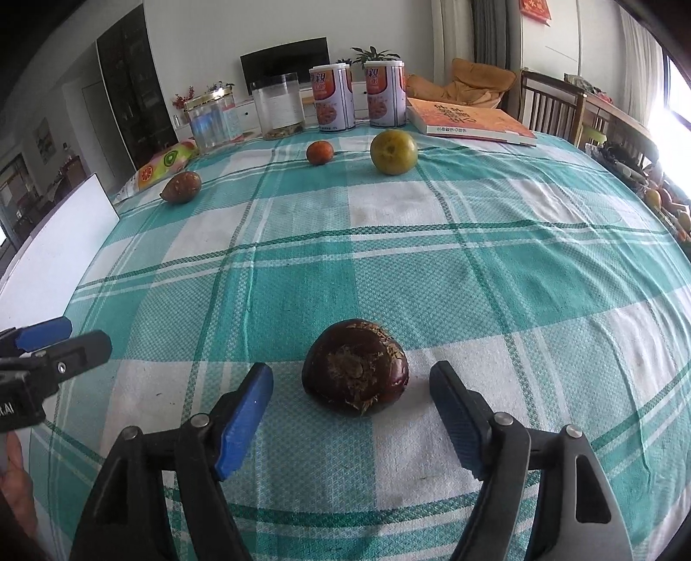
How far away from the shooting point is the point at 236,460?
0.07 meters

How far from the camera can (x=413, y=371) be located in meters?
0.12

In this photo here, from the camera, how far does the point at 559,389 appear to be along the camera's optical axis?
101mm

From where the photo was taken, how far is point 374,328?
0.11 metres

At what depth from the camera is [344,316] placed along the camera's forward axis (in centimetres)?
14.6

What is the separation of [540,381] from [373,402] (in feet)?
0.29

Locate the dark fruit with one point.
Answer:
(355, 367)

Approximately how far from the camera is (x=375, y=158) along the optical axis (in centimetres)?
23.8

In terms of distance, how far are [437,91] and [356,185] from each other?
1906 millimetres

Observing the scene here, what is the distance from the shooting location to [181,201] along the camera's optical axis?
0.876ft

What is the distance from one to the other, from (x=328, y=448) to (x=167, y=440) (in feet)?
0.22

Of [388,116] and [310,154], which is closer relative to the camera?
[310,154]

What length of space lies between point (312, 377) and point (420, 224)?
5.59 inches

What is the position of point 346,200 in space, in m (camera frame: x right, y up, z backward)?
(-0.002, 0.085, -0.224)

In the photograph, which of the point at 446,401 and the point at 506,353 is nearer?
the point at 446,401

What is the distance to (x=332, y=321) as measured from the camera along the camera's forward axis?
144mm

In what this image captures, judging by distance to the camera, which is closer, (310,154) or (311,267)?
(311,267)

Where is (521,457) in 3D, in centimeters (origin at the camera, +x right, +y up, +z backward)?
(4.6, -4.3, -5.1)
